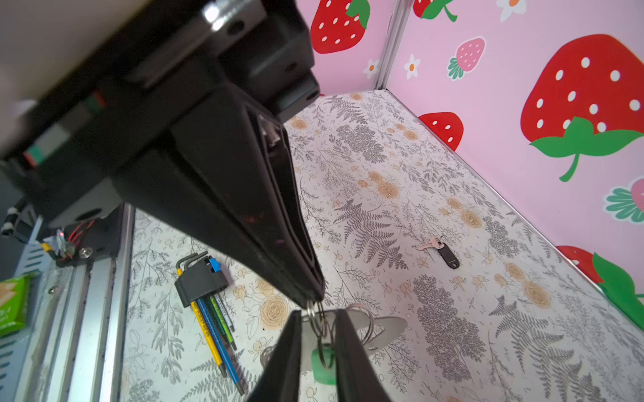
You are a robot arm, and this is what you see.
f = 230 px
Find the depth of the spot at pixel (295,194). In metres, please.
around 0.110 metres
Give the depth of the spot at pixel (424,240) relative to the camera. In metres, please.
around 0.417 metres
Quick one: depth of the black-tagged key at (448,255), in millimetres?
around 399 millimetres
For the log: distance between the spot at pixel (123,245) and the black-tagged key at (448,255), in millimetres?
around 539 millimetres
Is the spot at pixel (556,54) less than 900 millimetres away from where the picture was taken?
yes
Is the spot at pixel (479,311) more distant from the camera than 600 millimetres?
no
